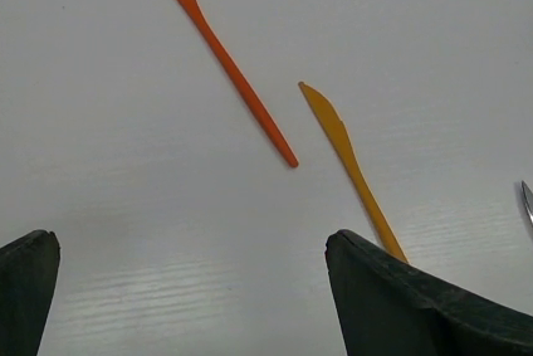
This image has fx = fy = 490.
Question: If the gripper were directly over the orange knife seen at (220,58) but should be over the amber knife seen at (350,167), which way should it shift to correct the error, left or right?
Answer: right

Question: If you rotated this photo by 180 degrees, would the orange knife seen at (220,58) be the lower of the two, compared with the amber knife seen at (350,167)?
Answer: yes

Question: Would the amber knife seen at (350,167) survive a crop that discards everything to the left of the gripper?
Answer: yes

